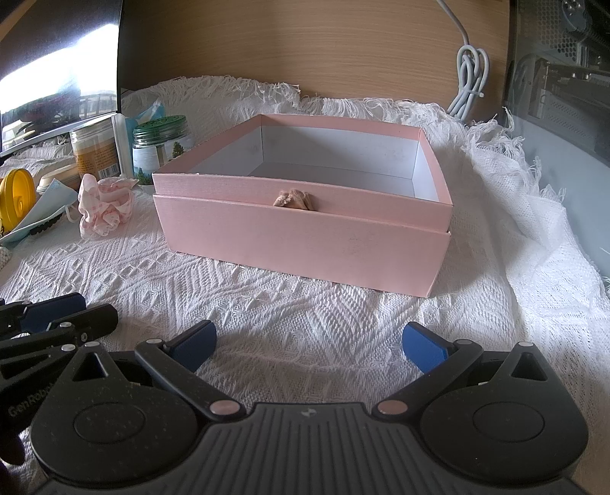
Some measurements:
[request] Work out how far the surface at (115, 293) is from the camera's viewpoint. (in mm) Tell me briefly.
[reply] It's about 170 mm away.
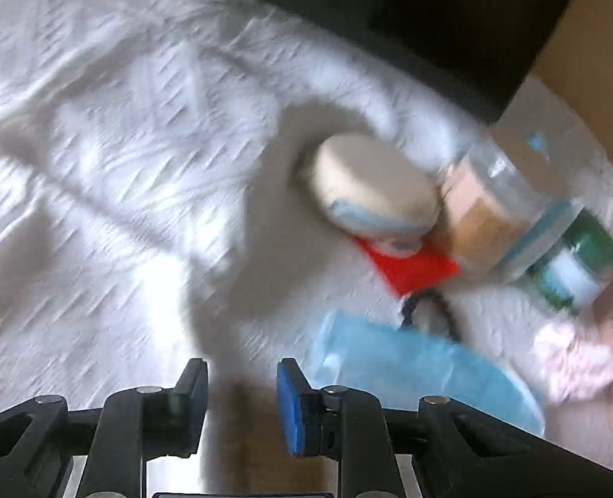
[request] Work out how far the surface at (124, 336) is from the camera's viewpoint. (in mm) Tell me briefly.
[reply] It's about 203 mm away.
